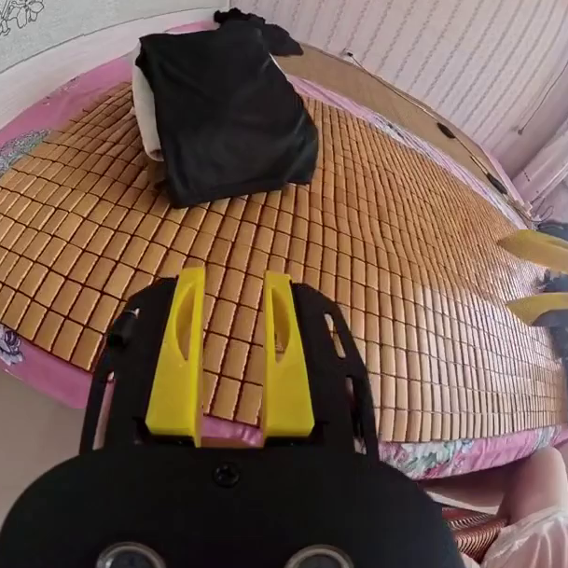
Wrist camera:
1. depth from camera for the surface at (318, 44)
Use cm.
About 154.0 cm.
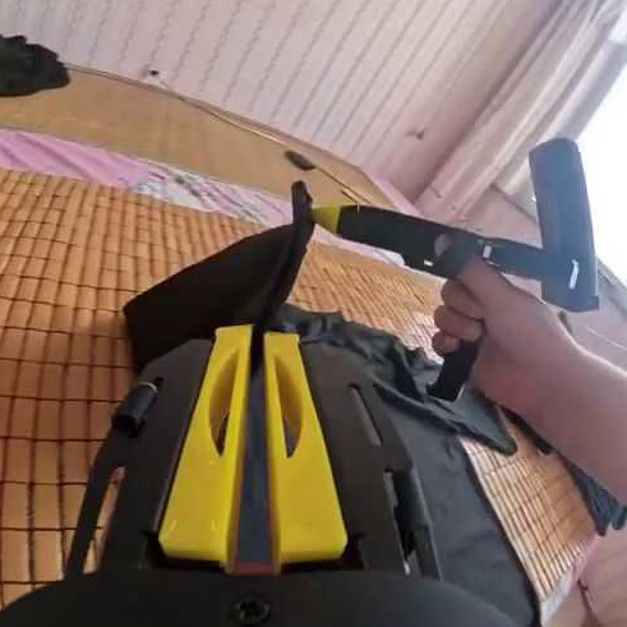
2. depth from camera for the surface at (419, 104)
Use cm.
About 215.7 cm.
